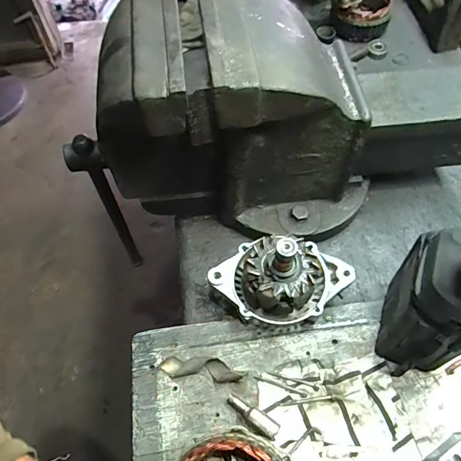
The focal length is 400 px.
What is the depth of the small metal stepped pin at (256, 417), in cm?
46.2
